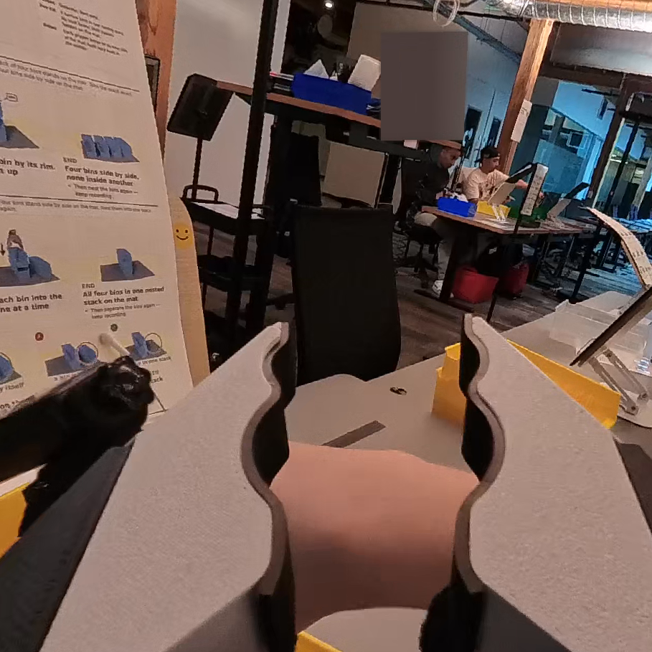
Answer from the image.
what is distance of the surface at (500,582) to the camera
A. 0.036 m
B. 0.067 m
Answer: B
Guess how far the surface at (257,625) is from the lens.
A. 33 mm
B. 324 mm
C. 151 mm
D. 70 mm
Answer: D
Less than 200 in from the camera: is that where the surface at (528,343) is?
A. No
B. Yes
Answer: B
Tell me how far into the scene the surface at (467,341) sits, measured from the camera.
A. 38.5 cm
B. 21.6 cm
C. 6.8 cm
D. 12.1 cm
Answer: D
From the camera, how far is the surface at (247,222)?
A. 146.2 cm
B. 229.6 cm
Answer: B
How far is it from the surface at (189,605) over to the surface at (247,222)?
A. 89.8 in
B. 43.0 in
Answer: A
